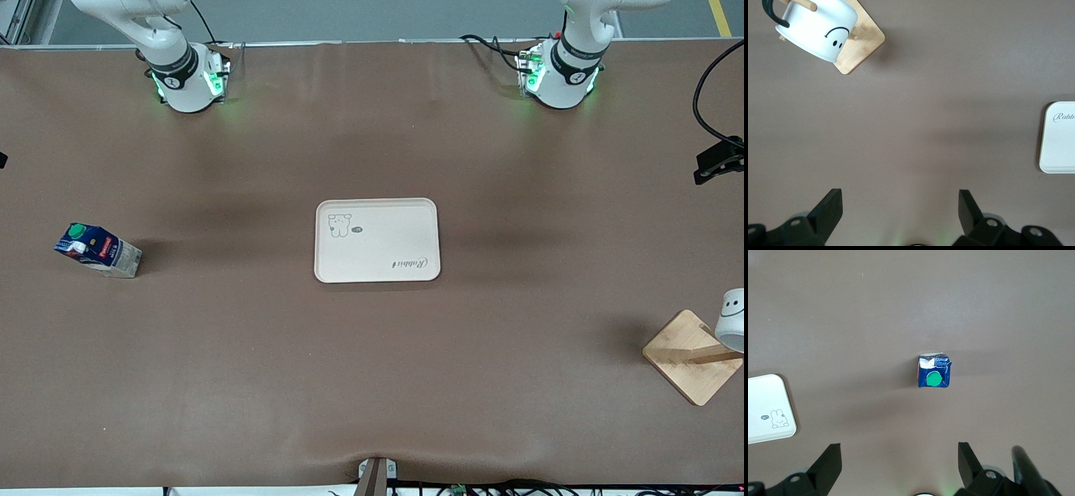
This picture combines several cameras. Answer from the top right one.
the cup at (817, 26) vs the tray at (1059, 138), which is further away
the tray
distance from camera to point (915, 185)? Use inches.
25.0 inches
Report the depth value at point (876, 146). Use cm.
61.0 centimeters
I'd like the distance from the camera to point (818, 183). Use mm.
643 millimeters
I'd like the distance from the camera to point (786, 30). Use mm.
257 millimeters
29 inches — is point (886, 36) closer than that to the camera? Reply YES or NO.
YES
